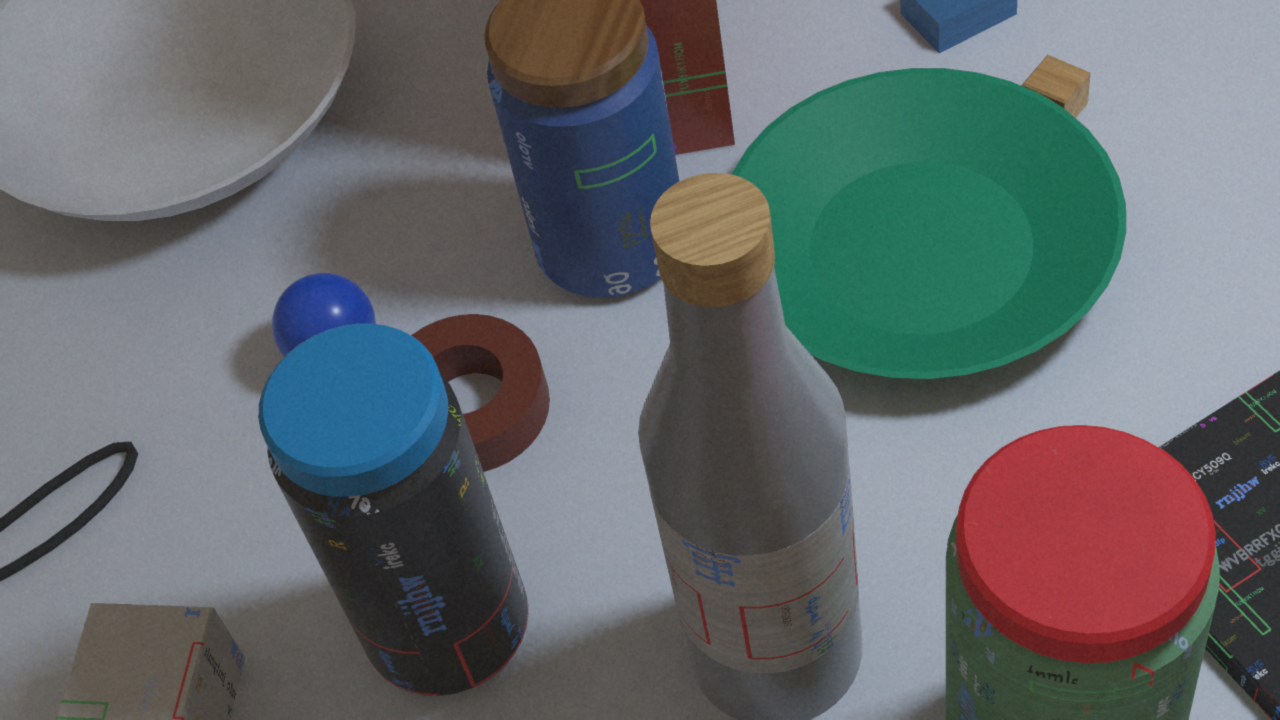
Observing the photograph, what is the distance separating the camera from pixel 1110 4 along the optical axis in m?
0.830

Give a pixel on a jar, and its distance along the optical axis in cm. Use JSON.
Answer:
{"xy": [395, 506], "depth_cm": 57.6}

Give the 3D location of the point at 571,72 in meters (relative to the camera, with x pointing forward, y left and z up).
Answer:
(0.672, 0.024, 0.099)

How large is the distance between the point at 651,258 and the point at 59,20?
12.21 inches

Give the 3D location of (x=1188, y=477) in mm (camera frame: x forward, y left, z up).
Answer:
(531, -149, -32)

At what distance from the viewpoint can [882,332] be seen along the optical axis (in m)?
0.739

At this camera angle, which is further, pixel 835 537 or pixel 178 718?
pixel 178 718

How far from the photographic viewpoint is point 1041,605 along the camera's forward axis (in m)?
0.514

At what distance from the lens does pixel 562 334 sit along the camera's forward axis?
0.764m

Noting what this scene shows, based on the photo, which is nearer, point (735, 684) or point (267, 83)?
point (735, 684)

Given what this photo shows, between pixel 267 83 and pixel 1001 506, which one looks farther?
pixel 267 83

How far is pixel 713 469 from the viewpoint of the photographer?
537mm

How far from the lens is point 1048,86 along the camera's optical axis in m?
0.781

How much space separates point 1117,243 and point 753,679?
0.226 m

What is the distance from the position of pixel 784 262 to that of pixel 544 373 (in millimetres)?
103

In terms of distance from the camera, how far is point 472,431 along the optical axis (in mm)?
719

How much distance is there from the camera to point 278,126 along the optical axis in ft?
2.768

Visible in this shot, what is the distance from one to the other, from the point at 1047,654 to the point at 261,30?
1.656ft
